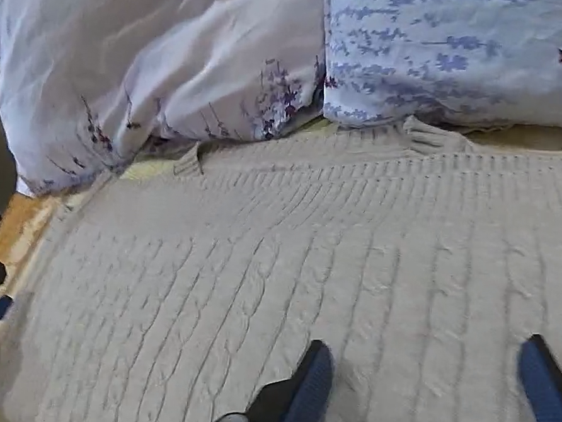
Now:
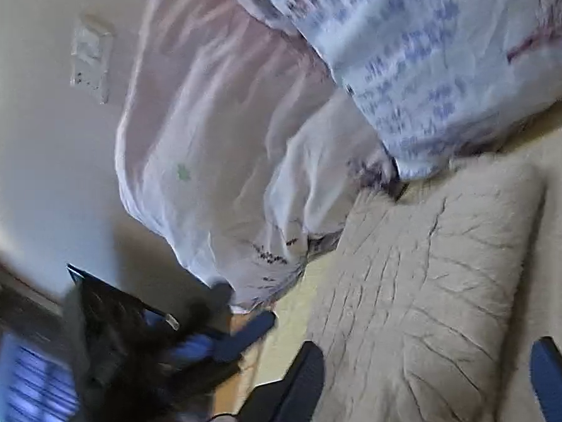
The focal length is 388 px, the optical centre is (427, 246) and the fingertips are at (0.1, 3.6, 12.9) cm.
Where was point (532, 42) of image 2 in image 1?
out of view
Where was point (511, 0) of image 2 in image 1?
out of view
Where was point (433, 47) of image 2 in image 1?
out of view
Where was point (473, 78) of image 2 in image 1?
[511, 51]
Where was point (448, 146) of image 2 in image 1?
[417, 102]
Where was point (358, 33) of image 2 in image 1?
out of view
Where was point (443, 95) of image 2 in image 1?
[464, 47]
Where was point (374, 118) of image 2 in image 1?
[354, 25]
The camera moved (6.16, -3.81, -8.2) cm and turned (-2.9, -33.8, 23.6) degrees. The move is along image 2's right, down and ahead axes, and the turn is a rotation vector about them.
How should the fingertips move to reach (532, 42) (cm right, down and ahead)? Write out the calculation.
Same point in image 1: out of view, so can't triangulate
Estimated depth: about 18.3 cm
Right of the camera: about 5.6 cm
Down from the camera: about -11.0 cm
From the fingertips = (right, down, depth) - fingertips = (5.6, -11.0, 18.3) - (0.1, 3.6, 12.9) = (5.5, -14.6, 5.4) cm
Between the fingers? no
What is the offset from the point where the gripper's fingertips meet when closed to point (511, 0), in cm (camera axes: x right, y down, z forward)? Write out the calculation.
Same point in image 1: out of view, so can't triangulate
Estimated depth: about 16.6 cm
Right of the camera: about 4.3 cm
Down from the camera: about -12.5 cm
From the fingertips = (right, down, depth) - fingertips = (4.3, -12.5, 16.6) - (0.1, 3.6, 12.9) = (4.2, -16.1, 3.7) cm
Between the fingers? no
